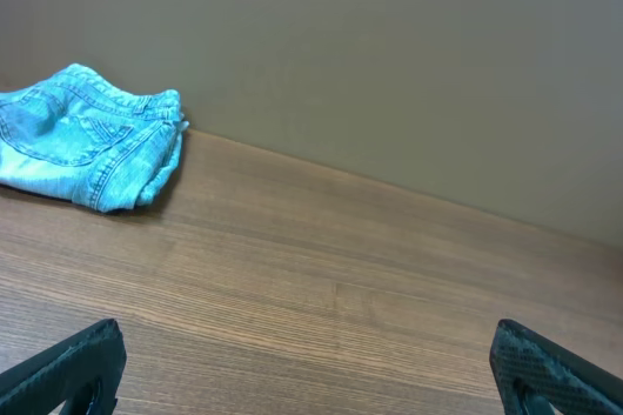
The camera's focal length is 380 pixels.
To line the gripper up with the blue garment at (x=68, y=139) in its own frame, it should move 11 inches to the left and 2 inches down.
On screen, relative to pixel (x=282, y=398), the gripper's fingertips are higher.
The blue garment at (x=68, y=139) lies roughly 17 inches from the fingertips.
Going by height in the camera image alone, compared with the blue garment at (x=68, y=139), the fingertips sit lower.
